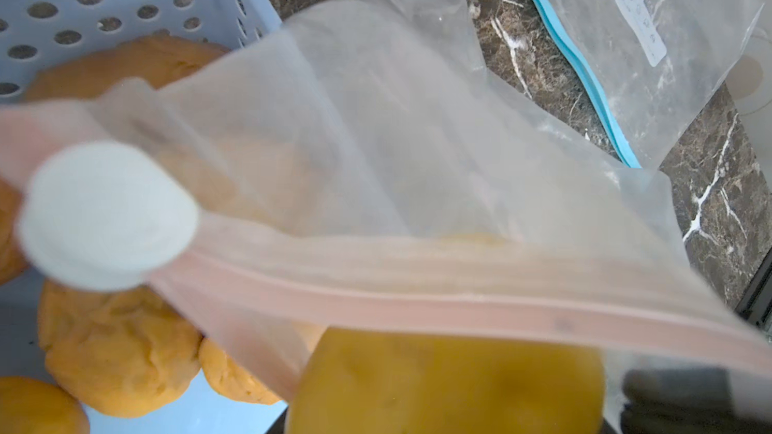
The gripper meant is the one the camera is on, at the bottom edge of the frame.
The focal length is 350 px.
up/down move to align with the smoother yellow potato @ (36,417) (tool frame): down 3 cm
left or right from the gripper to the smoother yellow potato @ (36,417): left
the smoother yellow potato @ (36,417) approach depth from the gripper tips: 2 cm
